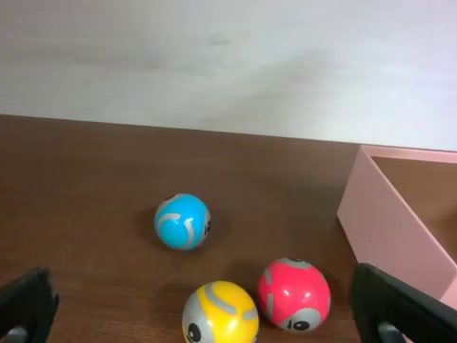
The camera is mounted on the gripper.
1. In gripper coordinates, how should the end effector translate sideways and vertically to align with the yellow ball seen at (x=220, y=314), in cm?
right by 1.1 / down by 11.6
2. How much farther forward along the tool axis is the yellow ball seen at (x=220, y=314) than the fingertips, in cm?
8.3
